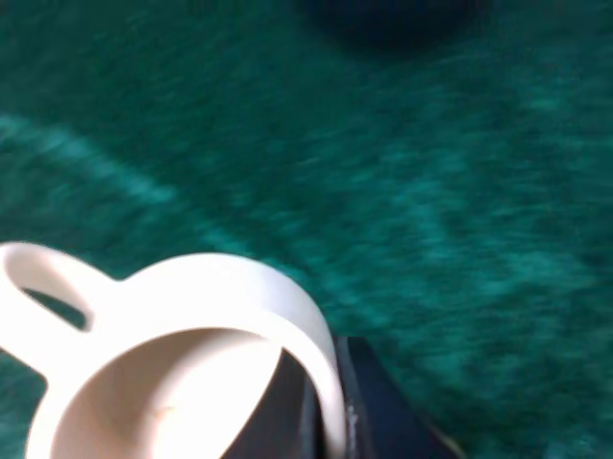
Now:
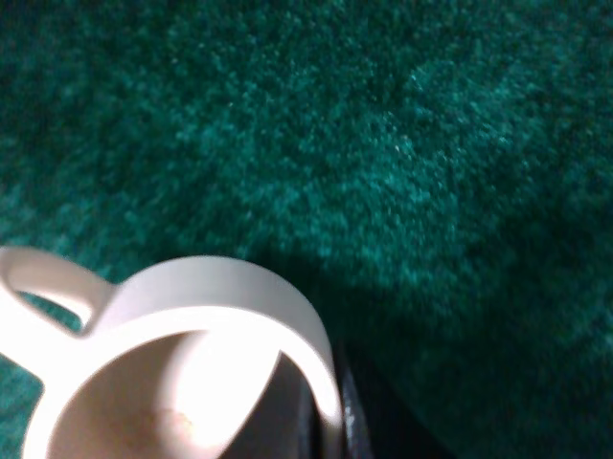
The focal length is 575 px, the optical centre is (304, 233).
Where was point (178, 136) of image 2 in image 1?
[520, 104]
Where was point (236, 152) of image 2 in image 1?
[546, 115]
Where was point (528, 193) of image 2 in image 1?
out of view
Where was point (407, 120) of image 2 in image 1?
out of view
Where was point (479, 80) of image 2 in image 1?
out of view
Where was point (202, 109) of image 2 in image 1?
[535, 91]
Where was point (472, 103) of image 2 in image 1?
out of view
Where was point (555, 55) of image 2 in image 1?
out of view
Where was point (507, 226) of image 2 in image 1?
out of view
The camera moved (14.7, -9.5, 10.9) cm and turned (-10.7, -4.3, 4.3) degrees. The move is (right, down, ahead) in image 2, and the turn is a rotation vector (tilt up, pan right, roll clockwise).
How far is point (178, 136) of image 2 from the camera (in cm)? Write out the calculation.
Match in image 1: (520, 104)
Lens distortion: small
Without the rotation = (520, 104) rotated by (10.7, 4.3, -4.3) degrees = (572, -41)
Disparity in x = 572 - 178 = 394 px
Pixels from centre = 572 - 304 = 268 px
Depth = (focal length * move right - pixels from centre * move ahead) / disparity = (575 * 14.7 - 268 * 10.9) / 394 = (8452.5 - 2921.2) / 394 = 5531.3 / 394 = 14.0 cm
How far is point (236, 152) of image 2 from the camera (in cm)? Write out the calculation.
Match in image 1: (546, 115)
Lens distortion: small
Without the rotation = (546, 115) rotated by (10.7, 4.3, -4.3) degrees = (601, -31)
Disparity in x = 601 - 236 = 365 px
Pixels from centre = 601 - 304 = 297 px
Depth = (focal length * move right - pixels from centre * move ahead) / disparity = (575 * 14.7 - 297 * 10.9) / 365 = (8452.5 - 3237.3) / 365 = 5215.2 / 365 = 14.3 cm
